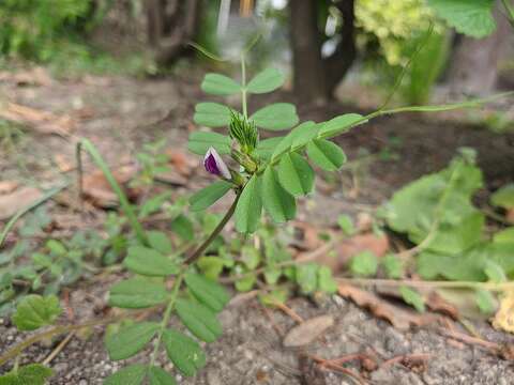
<question>Estimate depth: the green stem at 112,185. (in inches) No need to be exact.</question>
<answer>I'd estimate 10 inches.</answer>
<question>Compare the depth of the spot at pixel 345,191 and the spot at pixel 259,172. Which is farther?</question>
<answer>The spot at pixel 345,191, by depth.</answer>
<question>Please identify which of the spot at pixel 365,283 and the green leaflet at 248,206 is nearest the camera.</question>
<answer>The green leaflet at 248,206 is in front.</answer>
<question>The broad green leaf at 137,293 is how far from the camera? (in inches) No need to be exact.</question>
<answer>The depth is 9 inches.</answer>
<question>Between the broad green leaf at 137,293 and the green leaflet at 248,206, what's the distance? (in inches) No need to be exact.</question>
<answer>Looks like 2 inches.</answer>
